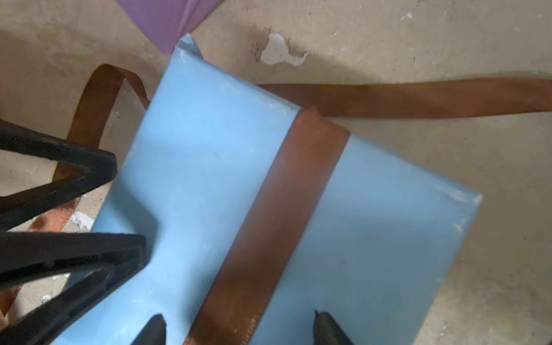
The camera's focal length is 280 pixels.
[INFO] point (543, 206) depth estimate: 18 cm
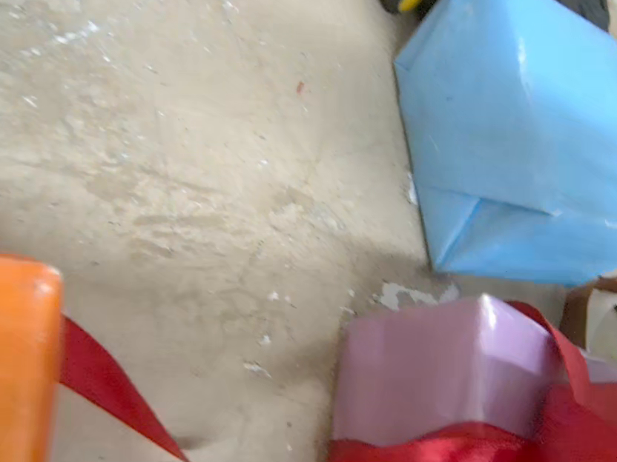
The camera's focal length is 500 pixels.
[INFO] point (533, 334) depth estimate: 19 cm
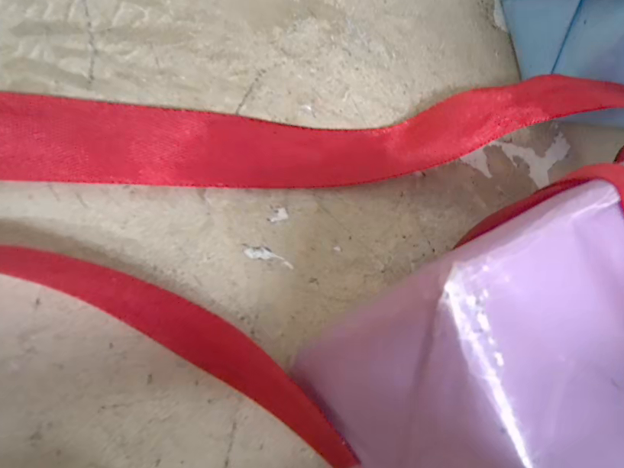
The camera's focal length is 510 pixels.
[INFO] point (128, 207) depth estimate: 15 cm
